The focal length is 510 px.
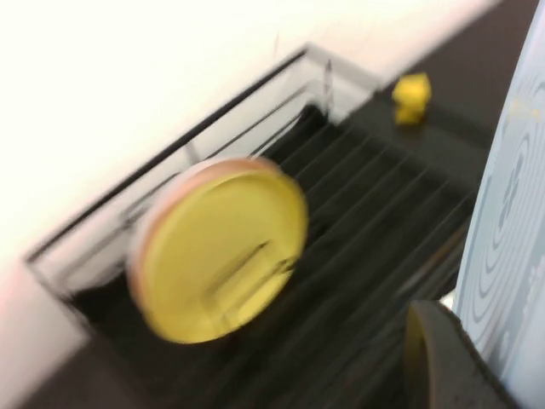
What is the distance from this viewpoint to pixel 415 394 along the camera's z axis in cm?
10.1

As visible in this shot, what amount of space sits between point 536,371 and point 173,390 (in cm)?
49.8

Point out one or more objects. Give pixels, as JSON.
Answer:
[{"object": "plate", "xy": [511, 231]}]

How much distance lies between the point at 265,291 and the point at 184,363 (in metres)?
0.12

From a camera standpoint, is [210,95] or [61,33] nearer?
[61,33]

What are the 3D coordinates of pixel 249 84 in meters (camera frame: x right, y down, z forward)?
(-0.023, -0.151, 0.614)

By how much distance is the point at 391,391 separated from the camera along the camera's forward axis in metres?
0.50

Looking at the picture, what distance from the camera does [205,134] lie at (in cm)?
62.0

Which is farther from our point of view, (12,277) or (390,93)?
(390,93)

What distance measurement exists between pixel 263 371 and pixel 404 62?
1.702 ft

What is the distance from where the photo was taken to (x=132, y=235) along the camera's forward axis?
59.8cm

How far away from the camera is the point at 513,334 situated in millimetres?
103

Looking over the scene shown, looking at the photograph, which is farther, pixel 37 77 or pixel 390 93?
pixel 390 93

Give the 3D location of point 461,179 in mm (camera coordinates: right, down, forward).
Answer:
(231, -38, 619)

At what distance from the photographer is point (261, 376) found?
1.746 ft

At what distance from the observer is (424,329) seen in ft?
0.32

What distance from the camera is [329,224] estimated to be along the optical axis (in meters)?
0.63

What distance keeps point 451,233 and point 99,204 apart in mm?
385
